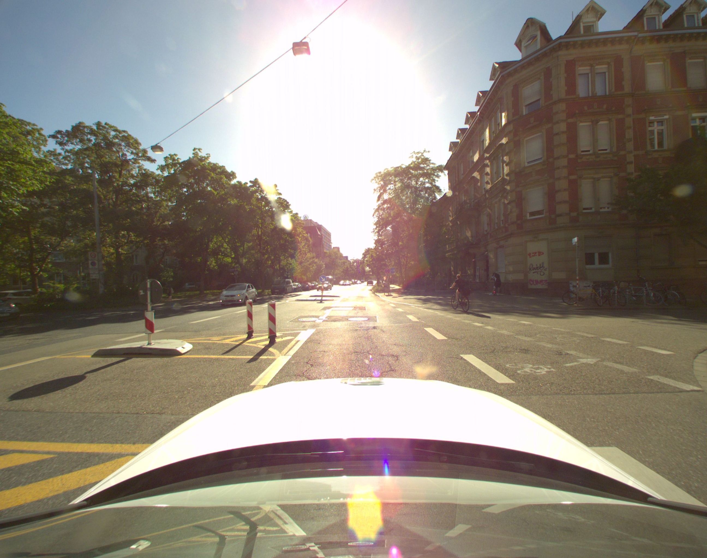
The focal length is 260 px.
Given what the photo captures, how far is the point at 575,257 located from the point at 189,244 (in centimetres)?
3226

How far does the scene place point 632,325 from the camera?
764 centimetres

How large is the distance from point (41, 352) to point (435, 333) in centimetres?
967

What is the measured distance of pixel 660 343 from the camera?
5.65 m

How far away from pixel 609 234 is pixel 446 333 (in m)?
16.3

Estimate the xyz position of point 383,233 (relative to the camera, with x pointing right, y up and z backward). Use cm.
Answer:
(407, 704, -4261)

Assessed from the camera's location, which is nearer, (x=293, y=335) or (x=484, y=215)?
(x=293, y=335)

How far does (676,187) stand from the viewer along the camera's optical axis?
11.7 metres

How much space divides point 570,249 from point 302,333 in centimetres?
1738

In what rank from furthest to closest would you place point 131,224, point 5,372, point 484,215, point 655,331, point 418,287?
point 418,287, point 484,215, point 131,224, point 655,331, point 5,372

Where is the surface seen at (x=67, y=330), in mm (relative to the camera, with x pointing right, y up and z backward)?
(-10486, -1906, -9525)

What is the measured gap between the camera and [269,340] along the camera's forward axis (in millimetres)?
6762

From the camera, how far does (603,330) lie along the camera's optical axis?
23.0 ft

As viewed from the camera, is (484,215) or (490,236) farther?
(484,215)

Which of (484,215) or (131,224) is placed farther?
(484,215)

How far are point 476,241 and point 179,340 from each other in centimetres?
2524

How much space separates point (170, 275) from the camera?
53.5m

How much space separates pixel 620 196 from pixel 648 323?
12370mm

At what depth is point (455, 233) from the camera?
32699 mm

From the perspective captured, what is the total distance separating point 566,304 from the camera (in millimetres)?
13082

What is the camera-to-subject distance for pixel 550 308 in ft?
40.0

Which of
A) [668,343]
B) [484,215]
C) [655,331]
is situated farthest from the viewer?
[484,215]

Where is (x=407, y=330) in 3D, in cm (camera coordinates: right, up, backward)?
(147, -157, -794)
